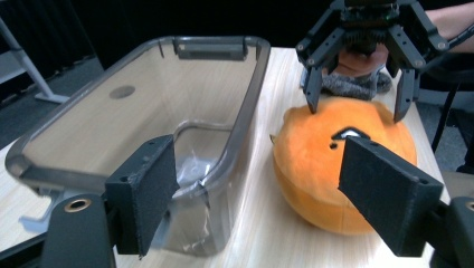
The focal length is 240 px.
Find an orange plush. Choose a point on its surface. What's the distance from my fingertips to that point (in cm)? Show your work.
Where the fingertips would meet: at (257, 150), depth ≈ 11.4 cm
Orange plush: at (310, 142), depth ≈ 20.7 cm
Forward = object depth − fingertip depth = 20.7 − 11.4 = 9.3 cm
Right of the fingertips ≈ 5.3 cm
Down from the fingertips ≈ 0.0 cm
Total distance = √(forward² + right² + down²) = √(9.3² + 5.3² + 0.0²) = 10.7 cm
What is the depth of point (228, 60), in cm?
31.6
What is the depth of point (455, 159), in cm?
110.7
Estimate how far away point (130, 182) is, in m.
0.064
